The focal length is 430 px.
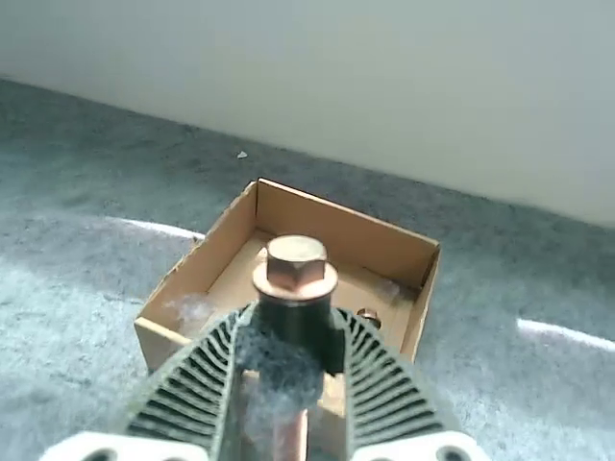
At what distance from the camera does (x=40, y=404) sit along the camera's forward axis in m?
0.255

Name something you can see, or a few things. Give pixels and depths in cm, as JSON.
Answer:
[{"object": "box", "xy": [317, 216], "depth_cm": 34.8}, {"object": "copper bolt", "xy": [295, 269], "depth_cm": 10.2}, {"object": "pale wall", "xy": [384, 77], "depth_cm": 40.2}]

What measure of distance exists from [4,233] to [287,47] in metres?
0.289

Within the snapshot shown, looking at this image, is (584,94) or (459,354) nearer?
(459,354)

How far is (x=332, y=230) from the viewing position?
35.1cm

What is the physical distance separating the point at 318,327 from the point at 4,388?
253mm

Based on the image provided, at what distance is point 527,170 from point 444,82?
0.408ft

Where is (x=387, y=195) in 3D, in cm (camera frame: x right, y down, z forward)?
(7.1, -3.7, 44.3)

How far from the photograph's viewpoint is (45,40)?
0.469 metres

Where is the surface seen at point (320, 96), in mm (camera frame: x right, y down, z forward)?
(2, -134, 432)

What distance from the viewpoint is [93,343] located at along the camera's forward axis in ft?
0.944

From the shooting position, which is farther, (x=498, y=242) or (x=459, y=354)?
(x=498, y=242)

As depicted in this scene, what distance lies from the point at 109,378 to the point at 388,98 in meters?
0.329

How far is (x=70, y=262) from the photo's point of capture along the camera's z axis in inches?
13.14

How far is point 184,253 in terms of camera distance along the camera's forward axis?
35.5 centimetres

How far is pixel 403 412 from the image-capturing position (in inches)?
3.34

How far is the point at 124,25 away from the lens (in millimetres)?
435

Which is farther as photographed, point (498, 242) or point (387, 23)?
point (498, 242)
